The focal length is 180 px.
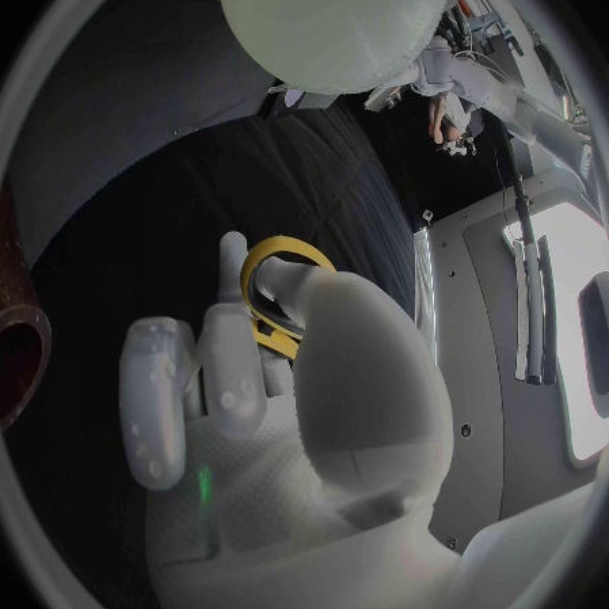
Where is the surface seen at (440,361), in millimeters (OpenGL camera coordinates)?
(1154, -385, -1277)

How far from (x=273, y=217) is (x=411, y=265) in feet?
6.331

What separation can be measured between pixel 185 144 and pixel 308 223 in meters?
0.559

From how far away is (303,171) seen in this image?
0.838m

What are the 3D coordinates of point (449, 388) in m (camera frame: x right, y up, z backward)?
(1.131, -0.521, -1.103)

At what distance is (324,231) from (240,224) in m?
0.448

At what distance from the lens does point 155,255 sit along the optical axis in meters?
0.365

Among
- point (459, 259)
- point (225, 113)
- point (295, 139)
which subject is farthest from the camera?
point (459, 259)

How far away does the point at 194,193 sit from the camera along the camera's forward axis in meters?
0.453

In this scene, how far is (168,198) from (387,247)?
1.518m

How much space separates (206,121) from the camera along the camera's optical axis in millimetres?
202

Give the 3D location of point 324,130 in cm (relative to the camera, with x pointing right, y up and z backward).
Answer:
(15.3, 103.1, -112.1)

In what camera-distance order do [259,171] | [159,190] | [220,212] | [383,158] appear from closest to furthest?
1. [159,190]
2. [220,212]
3. [259,171]
4. [383,158]

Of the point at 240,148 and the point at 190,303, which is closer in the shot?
the point at 190,303

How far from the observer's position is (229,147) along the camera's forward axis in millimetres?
557

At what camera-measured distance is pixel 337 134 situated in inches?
49.38

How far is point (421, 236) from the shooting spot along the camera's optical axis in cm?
227.2

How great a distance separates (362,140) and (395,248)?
3.598ft

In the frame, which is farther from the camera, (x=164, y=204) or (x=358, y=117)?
(x=358, y=117)

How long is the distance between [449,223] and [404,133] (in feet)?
3.779

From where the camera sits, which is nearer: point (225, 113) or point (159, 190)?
point (225, 113)

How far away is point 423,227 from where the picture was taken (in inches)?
92.00

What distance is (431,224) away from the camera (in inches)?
88.12
